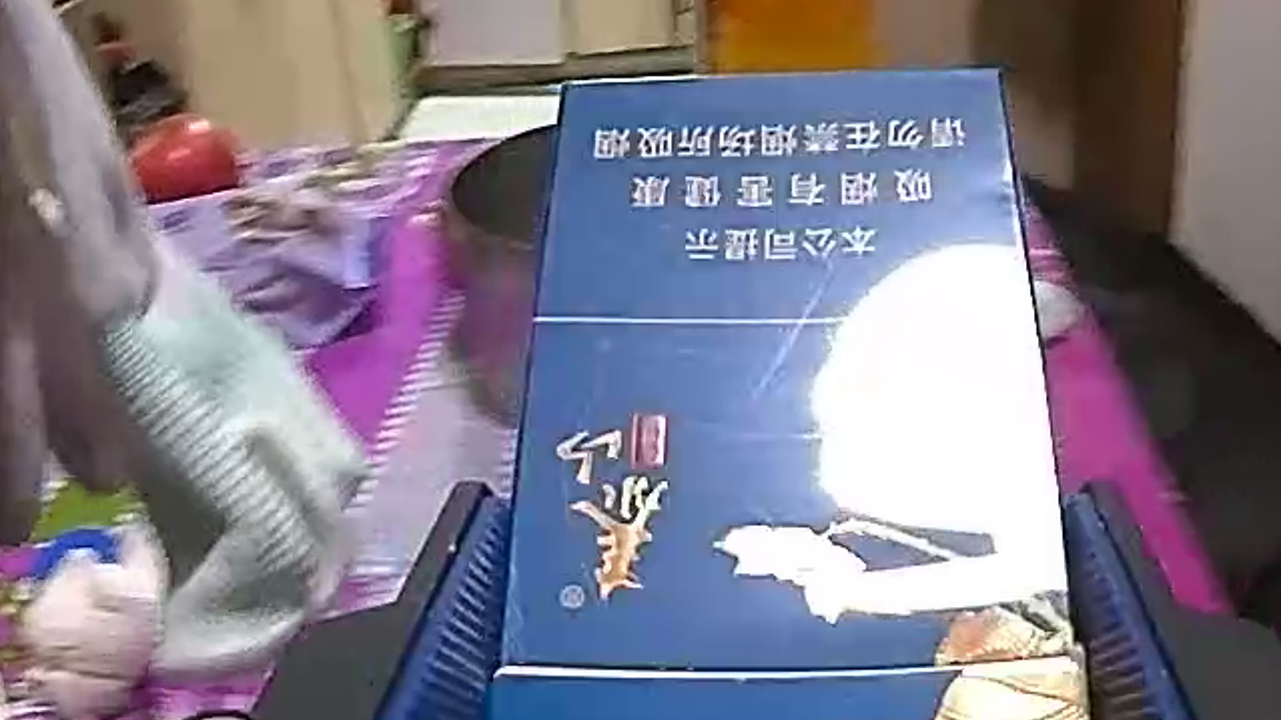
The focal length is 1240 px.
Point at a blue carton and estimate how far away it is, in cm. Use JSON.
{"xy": [784, 702], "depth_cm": 10.3}
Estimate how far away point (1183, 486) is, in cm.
128.4
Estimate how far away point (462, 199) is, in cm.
50.4
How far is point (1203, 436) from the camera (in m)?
1.342
